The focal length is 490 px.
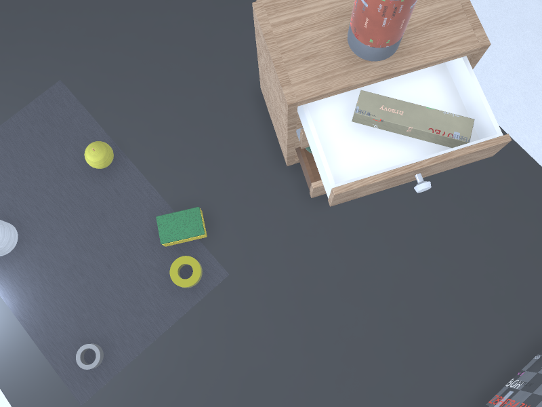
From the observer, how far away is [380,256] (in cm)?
104.0

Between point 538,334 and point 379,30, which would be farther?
point 538,334

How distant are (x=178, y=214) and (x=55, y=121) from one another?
381 mm

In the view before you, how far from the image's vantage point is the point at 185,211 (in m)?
1.038

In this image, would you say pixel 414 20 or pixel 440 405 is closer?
pixel 414 20

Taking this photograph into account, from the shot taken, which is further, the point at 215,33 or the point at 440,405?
the point at 215,33

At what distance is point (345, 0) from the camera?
843mm

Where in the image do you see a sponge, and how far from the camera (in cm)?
[181,226], 103.0 cm

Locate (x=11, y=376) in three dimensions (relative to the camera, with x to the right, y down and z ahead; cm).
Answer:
(-52.7, 35.0, 100.0)

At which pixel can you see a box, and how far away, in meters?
(412, 120), 0.844 meters

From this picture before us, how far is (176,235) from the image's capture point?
1.026m

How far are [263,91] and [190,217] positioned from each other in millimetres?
328

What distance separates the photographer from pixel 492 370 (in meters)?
0.977

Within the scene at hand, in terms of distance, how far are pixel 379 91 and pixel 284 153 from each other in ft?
0.822

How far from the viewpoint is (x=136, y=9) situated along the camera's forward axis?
1.206 metres

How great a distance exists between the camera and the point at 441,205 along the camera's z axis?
3.488 ft

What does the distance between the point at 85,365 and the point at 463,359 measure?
2.480 ft

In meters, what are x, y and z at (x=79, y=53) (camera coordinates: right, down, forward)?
(-0.459, -0.360, 1.180)

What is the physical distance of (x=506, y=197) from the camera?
1.064m
